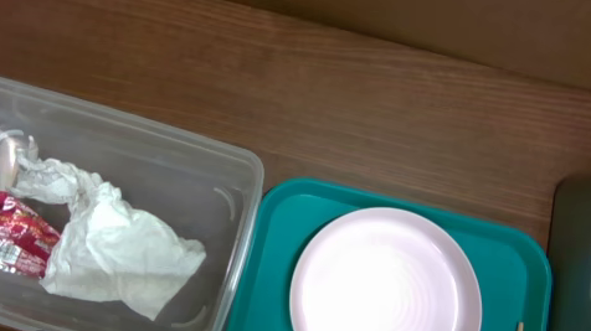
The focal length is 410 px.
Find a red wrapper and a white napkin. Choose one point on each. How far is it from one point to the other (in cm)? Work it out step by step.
Red wrapper: at (18, 237), depth: about 38.1 cm
White napkin: at (122, 259), depth: about 37.6 cm
Difference in the image plane: about 10.3 cm
Depth difference = 38.1 - 37.6 = 0.5 cm
Straight-line distance = sqrt(difference in the image plane^2 + depth difference^2) = sqrt(10.3^2 + 0.5^2) = 10.3 cm
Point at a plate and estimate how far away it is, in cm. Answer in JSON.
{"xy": [384, 291], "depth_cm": 40.7}
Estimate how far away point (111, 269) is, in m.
0.374
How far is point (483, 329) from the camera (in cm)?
40.4
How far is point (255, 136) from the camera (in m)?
0.440
